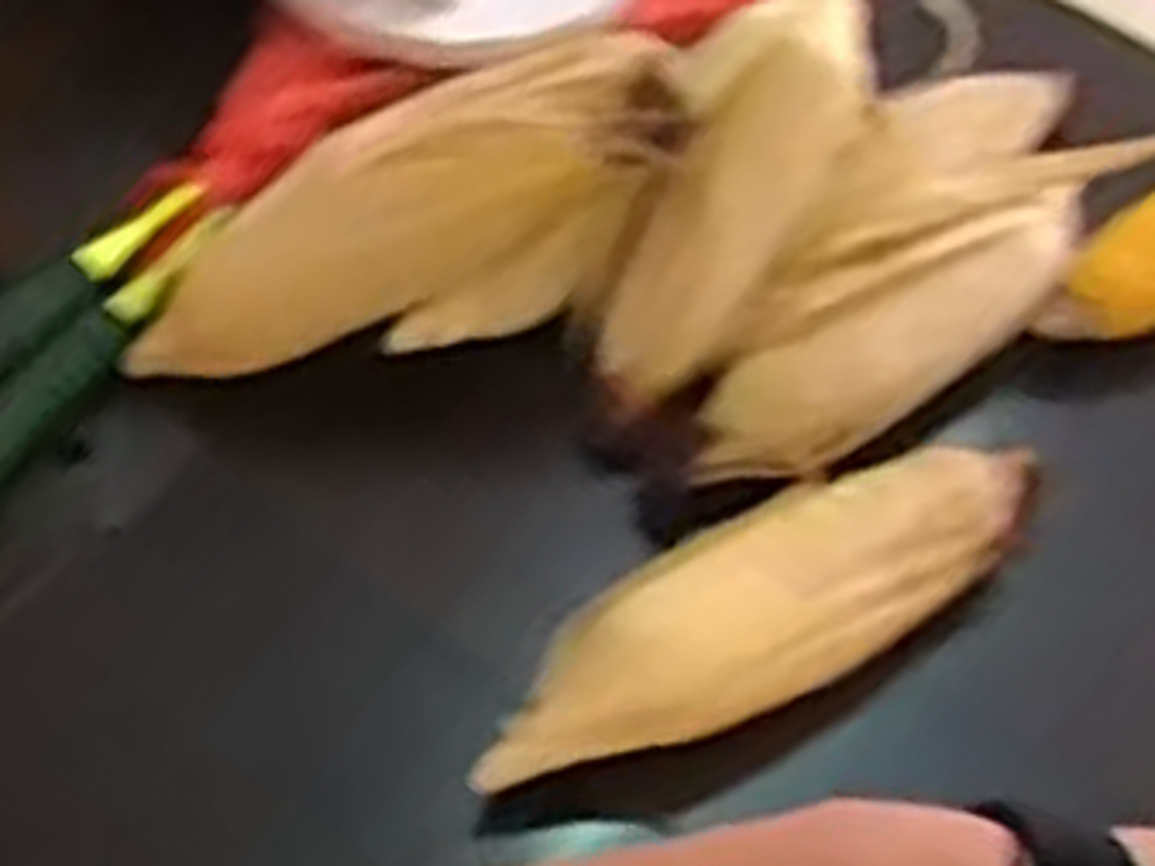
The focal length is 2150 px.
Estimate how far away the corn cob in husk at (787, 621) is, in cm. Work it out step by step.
Edges: (479, 759), (1035, 490)
Physical size: about 25.2 cm
Size in pixels = sqrt((1035 - 479)^2 + (759 - 490)^2) = 618 px
Depth = focal length * physical size / size in pixels = 2150 * 25.2 / 618 = 87.7 cm
